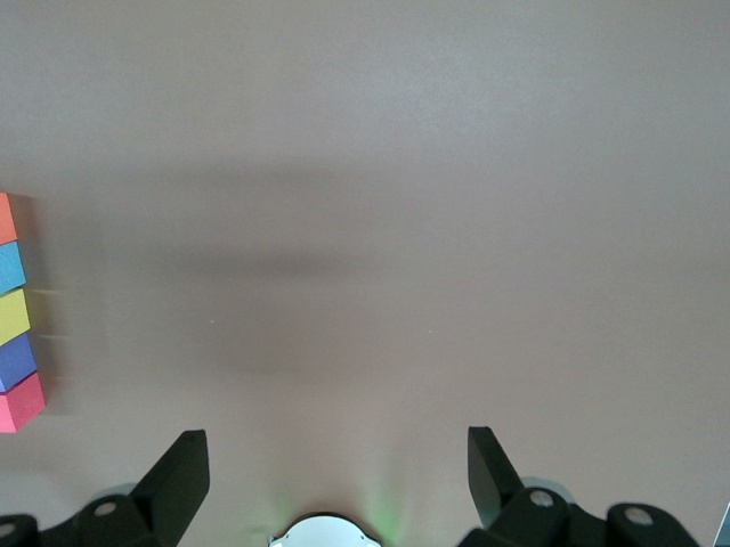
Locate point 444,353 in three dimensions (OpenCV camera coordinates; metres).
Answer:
(0.110, 0.113, 0.638)

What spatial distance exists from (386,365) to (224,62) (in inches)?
17.57

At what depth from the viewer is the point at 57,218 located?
0.566 m

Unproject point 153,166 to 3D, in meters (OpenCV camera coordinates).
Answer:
(-0.268, -0.136, 0.548)

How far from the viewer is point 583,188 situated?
565mm

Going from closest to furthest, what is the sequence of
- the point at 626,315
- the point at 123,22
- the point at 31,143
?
the point at 123,22 → the point at 31,143 → the point at 626,315

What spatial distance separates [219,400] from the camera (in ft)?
2.157

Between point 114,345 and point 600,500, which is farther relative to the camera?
point 600,500

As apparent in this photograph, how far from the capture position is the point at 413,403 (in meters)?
0.664

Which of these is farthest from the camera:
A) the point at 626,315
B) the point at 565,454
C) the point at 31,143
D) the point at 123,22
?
the point at 565,454

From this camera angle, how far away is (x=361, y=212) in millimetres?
571

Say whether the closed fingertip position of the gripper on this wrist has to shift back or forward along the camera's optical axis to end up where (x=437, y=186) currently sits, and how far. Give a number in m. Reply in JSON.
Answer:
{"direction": "forward", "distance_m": 0.398}

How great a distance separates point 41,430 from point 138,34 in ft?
1.937

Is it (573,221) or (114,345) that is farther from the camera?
(114,345)

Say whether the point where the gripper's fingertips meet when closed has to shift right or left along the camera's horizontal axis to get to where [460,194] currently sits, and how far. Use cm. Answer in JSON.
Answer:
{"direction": "right", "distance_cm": 12.9}

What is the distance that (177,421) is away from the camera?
2.189 feet

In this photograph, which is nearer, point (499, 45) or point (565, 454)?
point (499, 45)

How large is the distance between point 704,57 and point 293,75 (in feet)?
1.592

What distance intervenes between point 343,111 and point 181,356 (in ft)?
1.338

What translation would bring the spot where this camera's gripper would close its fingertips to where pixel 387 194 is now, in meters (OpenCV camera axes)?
(0.036, -0.163, 0.400)

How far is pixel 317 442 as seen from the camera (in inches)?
26.90

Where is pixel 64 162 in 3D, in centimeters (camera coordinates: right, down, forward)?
(-37.7, -14.1, 54.4)

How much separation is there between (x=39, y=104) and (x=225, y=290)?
31.0 centimetres

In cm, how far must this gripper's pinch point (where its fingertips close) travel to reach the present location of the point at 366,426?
54.0

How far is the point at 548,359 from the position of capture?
0.642 metres

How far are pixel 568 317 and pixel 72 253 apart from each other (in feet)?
2.242

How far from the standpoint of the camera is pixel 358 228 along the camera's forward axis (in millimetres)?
577
